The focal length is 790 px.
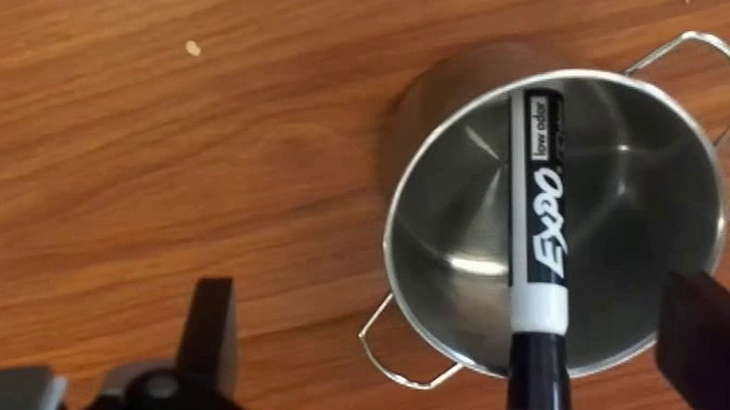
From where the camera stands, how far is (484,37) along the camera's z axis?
0.891 ft

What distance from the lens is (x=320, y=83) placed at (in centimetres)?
27.6

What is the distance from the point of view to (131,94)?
10.83 inches

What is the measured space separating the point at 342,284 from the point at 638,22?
0.139 m

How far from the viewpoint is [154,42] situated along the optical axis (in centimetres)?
26.9

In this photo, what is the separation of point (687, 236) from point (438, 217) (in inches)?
3.49

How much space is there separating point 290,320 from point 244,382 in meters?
0.034

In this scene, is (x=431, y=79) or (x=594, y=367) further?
(x=431, y=79)

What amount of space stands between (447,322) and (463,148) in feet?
0.213

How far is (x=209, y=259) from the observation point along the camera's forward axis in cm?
29.7

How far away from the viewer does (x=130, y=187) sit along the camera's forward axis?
0.940ft

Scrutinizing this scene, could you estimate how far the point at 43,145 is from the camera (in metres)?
0.280

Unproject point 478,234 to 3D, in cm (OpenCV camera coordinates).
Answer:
(4.1, 1.1, 29.3)

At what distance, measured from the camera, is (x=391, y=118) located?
0.914ft

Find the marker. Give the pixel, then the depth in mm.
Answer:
(539,243), 220 mm

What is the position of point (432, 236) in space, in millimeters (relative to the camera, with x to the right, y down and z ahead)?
(24, 12, 291)

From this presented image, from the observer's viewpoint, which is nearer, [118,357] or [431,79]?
[431,79]

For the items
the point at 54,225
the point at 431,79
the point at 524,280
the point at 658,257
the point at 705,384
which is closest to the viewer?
the point at 705,384
